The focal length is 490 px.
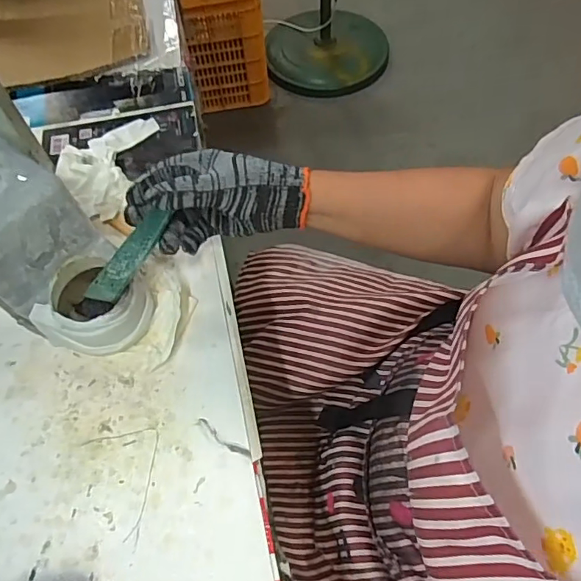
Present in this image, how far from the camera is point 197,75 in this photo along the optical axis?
1.645 meters

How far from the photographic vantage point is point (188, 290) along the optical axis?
465mm

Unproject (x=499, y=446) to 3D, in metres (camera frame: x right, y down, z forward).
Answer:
(0.117, 0.087, 0.272)

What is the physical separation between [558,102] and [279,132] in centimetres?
101.9

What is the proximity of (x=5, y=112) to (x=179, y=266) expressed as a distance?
0.677 ft

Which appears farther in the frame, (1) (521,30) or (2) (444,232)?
(1) (521,30)

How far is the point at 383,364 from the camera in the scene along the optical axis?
53.6 centimetres

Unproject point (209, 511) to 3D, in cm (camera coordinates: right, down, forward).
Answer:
(-6.1, 16.8, 37.0)

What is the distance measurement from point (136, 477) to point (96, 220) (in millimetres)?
267

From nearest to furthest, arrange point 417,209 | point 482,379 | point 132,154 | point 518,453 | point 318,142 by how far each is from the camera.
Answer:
point 518,453 < point 482,379 < point 417,209 < point 132,154 < point 318,142

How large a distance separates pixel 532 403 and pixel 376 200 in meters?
0.212

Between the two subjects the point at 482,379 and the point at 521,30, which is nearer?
the point at 482,379

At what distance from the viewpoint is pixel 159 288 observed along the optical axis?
1.557 feet

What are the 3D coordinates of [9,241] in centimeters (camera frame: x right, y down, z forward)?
(-22.1, -3.8, 38.3)

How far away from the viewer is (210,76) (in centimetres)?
166.4

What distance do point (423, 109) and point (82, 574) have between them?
69.43 inches

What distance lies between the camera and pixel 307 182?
0.405m

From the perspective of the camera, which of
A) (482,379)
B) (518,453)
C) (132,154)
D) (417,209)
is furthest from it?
(132,154)

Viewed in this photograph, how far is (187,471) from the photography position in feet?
1.264

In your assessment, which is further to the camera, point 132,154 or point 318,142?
point 318,142

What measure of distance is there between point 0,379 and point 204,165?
0.260 meters

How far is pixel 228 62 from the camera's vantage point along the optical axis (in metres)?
1.633

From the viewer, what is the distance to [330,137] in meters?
1.759
